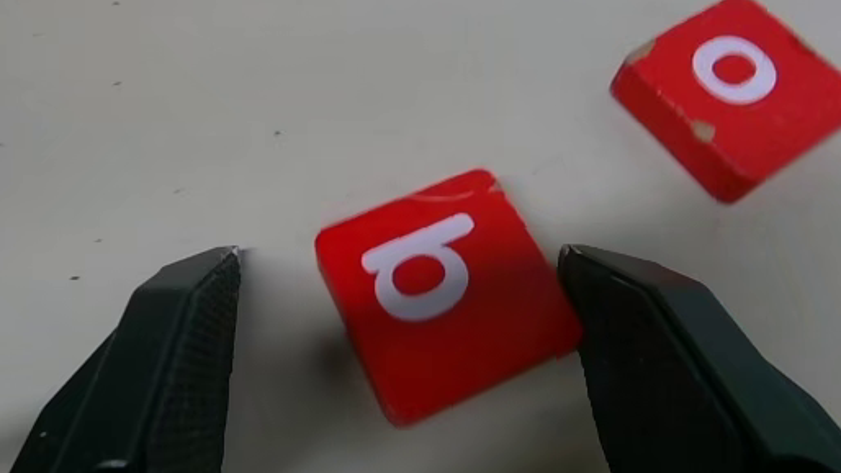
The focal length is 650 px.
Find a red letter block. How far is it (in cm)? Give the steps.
Position in the image: (727, 87)
Edges: (674, 28), (799, 153)
Span in the image = √((799 − 674)² + (153 − 28)²) = 177 px
Real span ≈ 3.0 cm
Depth = focal length × real span / span in the image = 650 × 3.0 / 177 = 11.0 cm
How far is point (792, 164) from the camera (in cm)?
11.7
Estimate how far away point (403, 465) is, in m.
0.09
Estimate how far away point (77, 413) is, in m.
0.06
